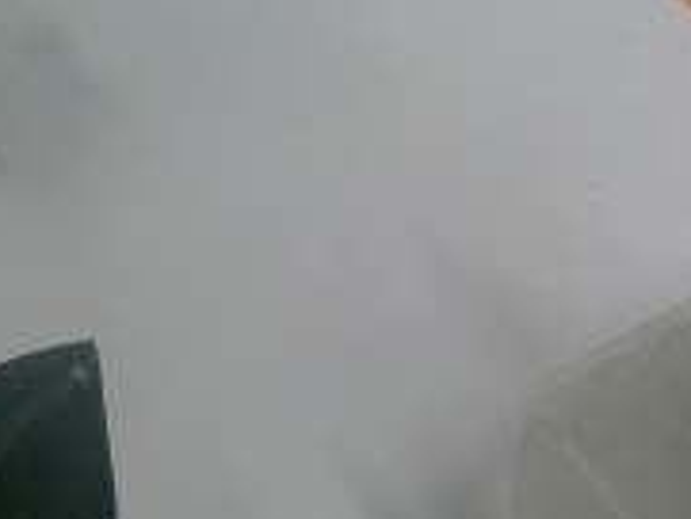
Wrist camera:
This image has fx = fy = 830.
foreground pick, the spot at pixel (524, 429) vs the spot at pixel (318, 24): the spot at pixel (524, 429)
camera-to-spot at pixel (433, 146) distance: 36.4 cm
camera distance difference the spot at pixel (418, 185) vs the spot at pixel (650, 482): 8.9 cm
